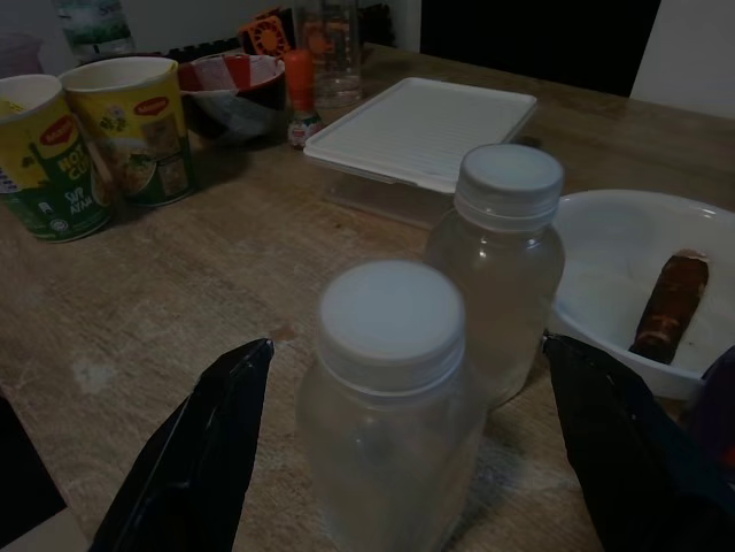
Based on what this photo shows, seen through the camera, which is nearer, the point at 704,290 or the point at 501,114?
the point at 704,290

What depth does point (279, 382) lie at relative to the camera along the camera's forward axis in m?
0.250

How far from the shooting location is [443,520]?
0.166 m

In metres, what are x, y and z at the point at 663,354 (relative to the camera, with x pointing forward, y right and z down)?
(0.236, 0.148, 0.042)

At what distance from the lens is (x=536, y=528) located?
194 millimetres

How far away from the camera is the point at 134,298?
309mm

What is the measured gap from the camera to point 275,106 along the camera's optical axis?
0.456 metres

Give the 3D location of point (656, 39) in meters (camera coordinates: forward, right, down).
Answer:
(0.569, 0.349, -0.283)

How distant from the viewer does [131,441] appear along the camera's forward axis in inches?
8.84

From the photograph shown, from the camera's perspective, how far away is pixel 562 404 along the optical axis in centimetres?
9.8

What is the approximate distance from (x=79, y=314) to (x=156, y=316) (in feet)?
0.174

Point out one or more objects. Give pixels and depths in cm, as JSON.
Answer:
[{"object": "white bowl", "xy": [620, 247], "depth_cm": 31.0}]

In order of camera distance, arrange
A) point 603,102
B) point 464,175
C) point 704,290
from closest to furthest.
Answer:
point 464,175 < point 704,290 < point 603,102

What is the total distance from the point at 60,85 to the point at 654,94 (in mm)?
632

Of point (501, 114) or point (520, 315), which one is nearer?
point (520, 315)

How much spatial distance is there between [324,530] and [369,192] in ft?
0.884

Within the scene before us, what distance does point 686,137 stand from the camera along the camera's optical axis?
47.1 cm

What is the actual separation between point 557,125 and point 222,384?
510mm
